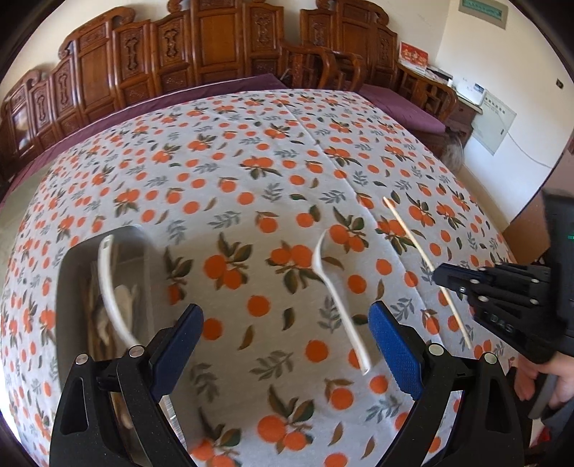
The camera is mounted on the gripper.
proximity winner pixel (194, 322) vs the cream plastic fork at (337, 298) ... pixel (194, 322)
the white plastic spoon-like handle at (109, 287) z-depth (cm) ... 13.3
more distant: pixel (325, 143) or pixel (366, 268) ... pixel (325, 143)
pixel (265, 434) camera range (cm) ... 13.2
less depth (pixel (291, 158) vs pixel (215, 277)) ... pixel (215, 277)
